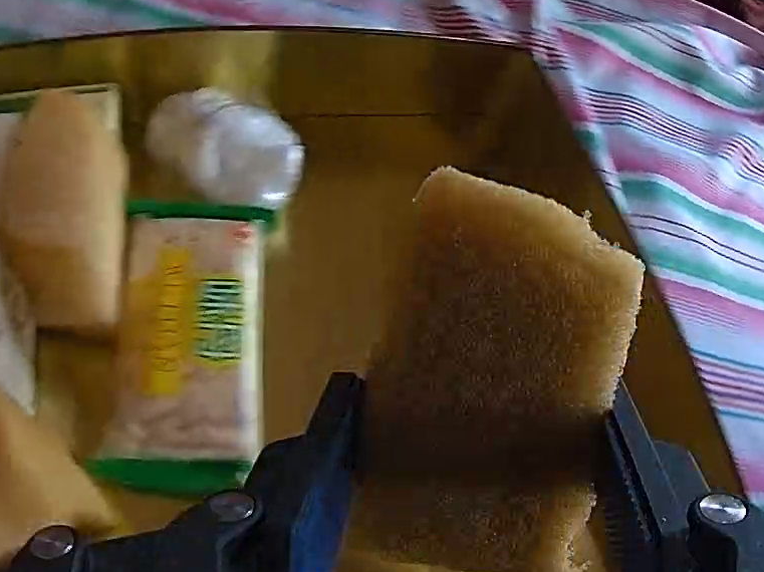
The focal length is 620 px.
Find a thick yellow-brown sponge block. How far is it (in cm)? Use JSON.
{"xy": [490, 381], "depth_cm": 10.2}
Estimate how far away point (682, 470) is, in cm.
8.4
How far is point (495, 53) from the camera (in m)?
0.284
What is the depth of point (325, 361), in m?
0.224
